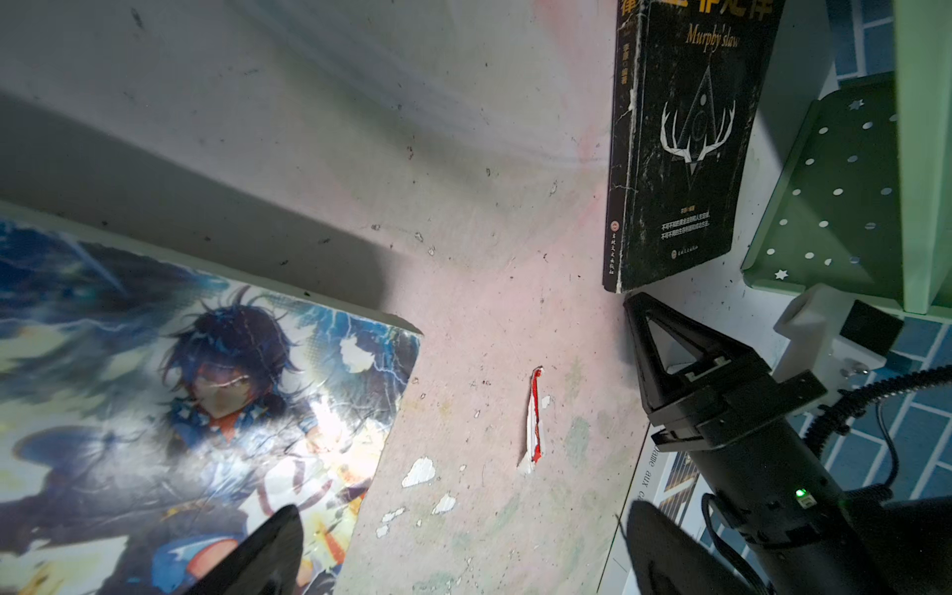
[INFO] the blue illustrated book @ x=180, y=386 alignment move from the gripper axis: left by 8.3 cm and up by 2.9 cm
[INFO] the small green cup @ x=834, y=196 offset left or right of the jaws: right by 35.4 cm
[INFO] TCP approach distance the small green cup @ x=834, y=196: 26.6 cm
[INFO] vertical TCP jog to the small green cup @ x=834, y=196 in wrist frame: up by 4.9 cm
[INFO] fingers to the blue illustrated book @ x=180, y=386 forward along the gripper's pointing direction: 2.1 cm
